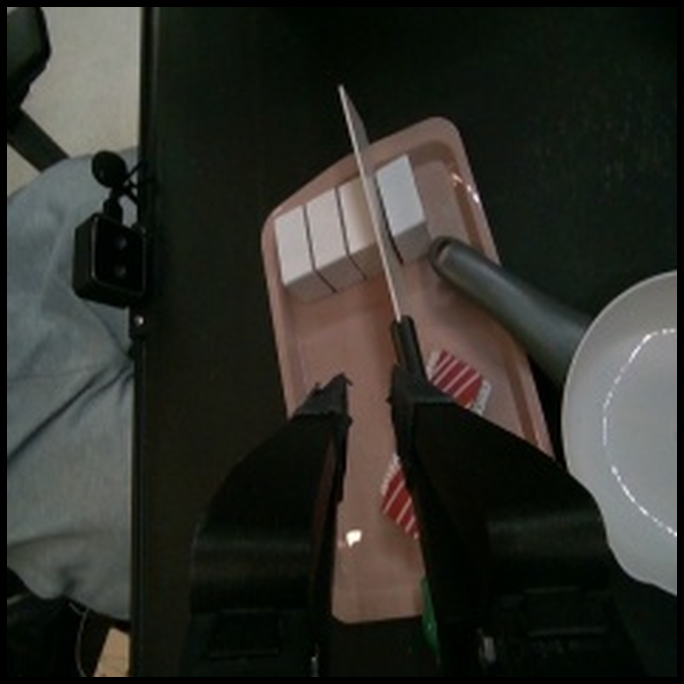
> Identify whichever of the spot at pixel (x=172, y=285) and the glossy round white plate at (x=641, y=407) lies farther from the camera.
I think the spot at pixel (x=172, y=285).
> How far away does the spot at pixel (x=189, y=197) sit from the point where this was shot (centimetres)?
Close to 37.6cm.
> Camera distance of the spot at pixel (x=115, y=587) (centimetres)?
Depth: 47.6cm.
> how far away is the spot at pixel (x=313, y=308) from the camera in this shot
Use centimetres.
I'd say 30.9cm.
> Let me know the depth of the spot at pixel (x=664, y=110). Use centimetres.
Close to 24.5cm.
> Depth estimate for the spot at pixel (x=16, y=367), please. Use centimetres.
Roughly 47.4cm from the viewpoint.
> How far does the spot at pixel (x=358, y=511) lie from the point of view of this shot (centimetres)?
I'd say 27.3cm.
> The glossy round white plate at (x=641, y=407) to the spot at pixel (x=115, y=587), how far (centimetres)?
Close to 50.0cm.
